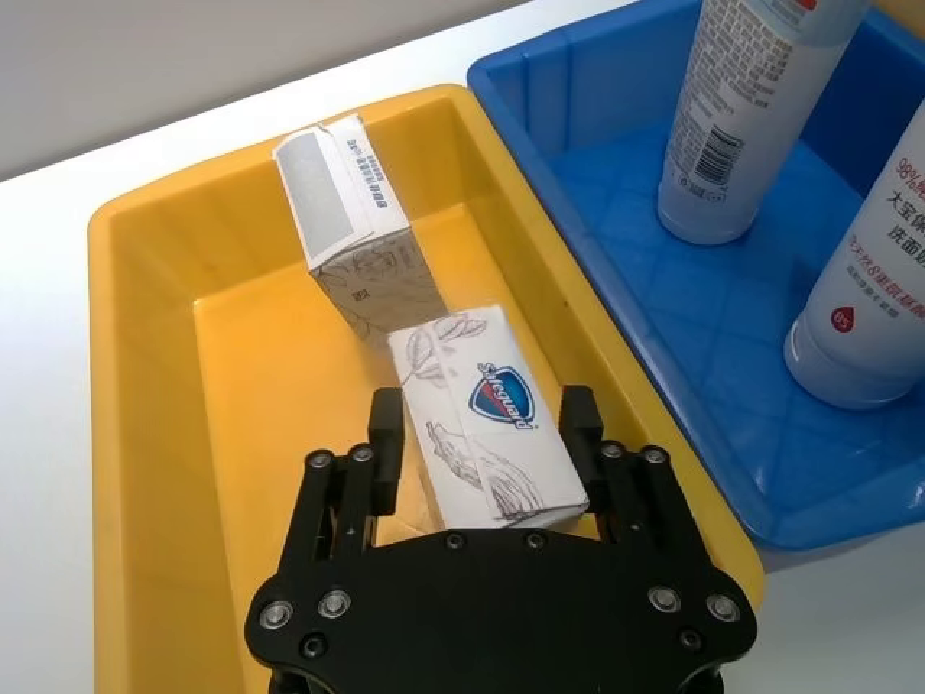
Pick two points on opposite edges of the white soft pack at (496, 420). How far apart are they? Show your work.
Physical size ≈ 3.5 cm
Edges: (419, 445), (545, 405)
Apparent size = √((545 - 419)² + (445 - 405)²) = 132 px
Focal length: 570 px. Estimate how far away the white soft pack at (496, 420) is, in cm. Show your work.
Distance from the camera = focal length × physical size / apparent size = 570 × 3.5 / 132 = 15.1 cm
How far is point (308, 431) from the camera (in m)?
0.26
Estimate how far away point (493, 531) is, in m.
0.12
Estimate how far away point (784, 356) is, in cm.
25.6
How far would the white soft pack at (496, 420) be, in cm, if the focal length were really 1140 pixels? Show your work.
Distance from the camera = focal length × physical size / apparent size = 1140 × 3.5 / 132 = 30.2 cm
